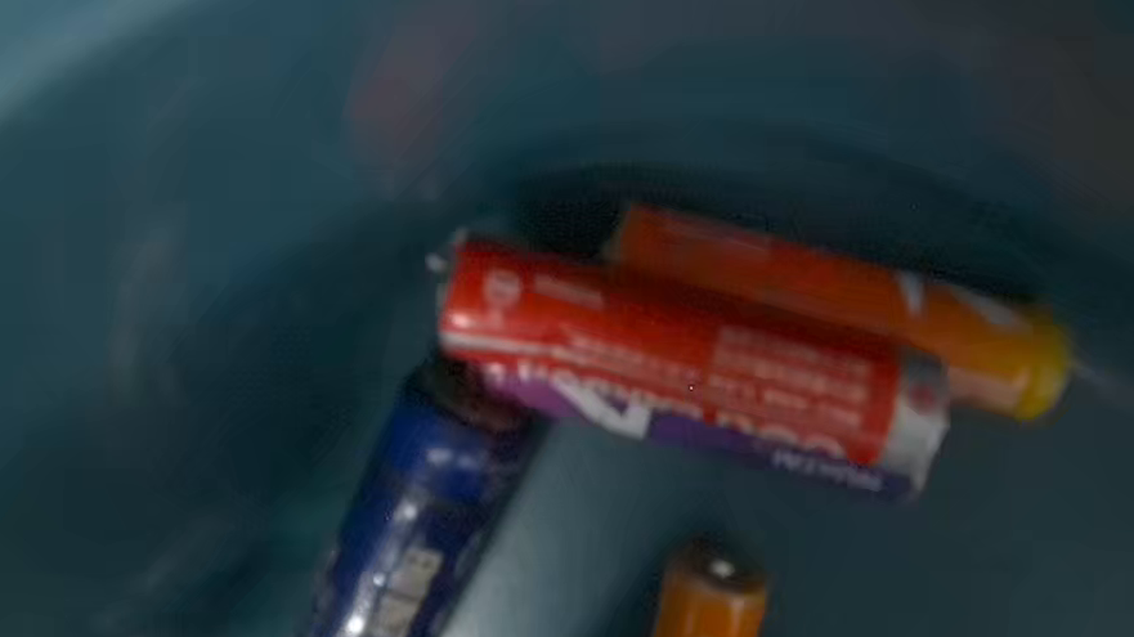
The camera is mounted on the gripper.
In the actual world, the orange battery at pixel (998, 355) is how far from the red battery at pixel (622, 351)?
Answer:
34 mm
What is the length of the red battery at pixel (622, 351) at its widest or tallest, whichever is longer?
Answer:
44 mm
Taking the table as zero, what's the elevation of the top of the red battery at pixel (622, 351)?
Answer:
17 mm
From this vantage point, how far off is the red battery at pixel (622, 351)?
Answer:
73 mm
